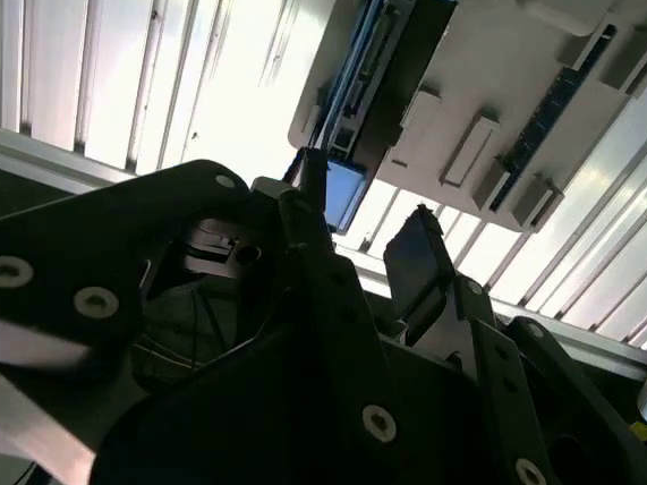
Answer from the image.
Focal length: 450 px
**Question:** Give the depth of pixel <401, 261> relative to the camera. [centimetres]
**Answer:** 14.5 centimetres

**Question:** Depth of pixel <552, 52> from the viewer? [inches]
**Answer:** 11.3 inches

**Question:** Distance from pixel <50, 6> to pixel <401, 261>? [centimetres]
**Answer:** 29.9 centimetres

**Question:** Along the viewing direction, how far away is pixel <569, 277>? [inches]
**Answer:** 15.4 inches

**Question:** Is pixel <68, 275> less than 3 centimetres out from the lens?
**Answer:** no

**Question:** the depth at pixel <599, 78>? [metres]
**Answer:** 0.293 metres

